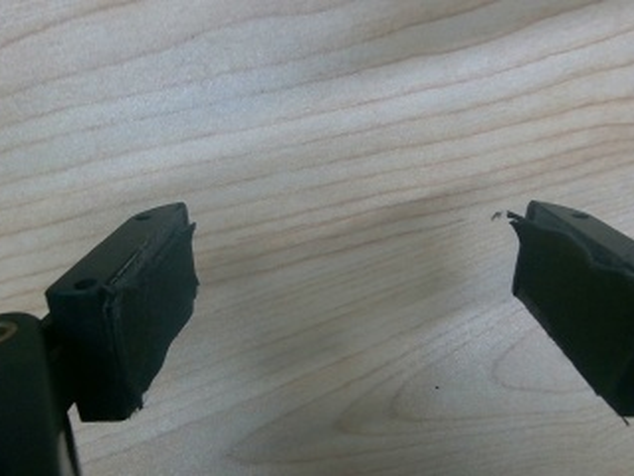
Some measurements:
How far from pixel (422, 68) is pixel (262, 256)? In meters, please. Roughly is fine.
Around 0.07 m, point to point.
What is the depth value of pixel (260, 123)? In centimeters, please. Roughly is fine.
Roughly 12 cm.
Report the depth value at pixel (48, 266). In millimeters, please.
118 mm.
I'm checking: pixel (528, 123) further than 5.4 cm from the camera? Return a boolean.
true
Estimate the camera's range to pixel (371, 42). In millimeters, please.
Its depth is about 119 mm.
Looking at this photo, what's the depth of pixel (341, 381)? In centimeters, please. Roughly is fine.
Around 12 cm.
